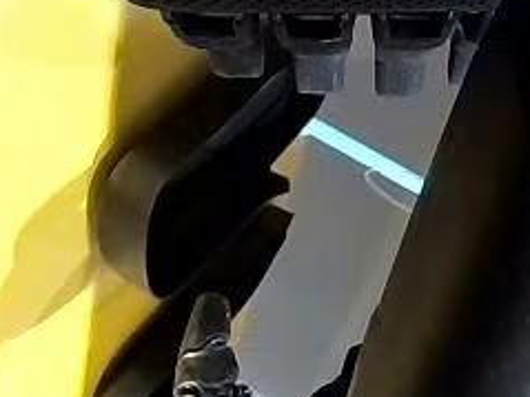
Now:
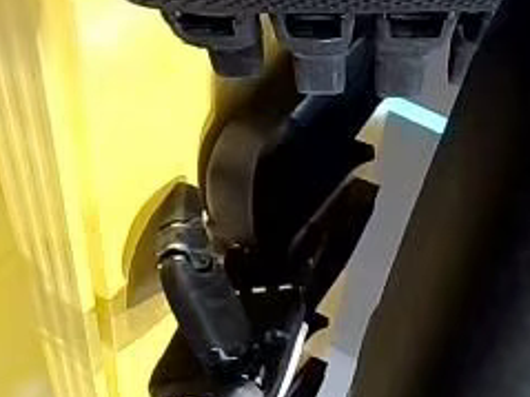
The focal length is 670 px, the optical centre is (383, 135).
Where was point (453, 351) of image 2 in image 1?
on the gripper
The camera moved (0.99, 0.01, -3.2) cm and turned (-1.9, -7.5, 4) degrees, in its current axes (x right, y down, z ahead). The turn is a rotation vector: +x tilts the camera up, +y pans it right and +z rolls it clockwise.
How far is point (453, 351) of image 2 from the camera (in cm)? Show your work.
Same point in image 1: it moves with the camera, so can't triangulate
Estimated depth ≈ 6.3 cm
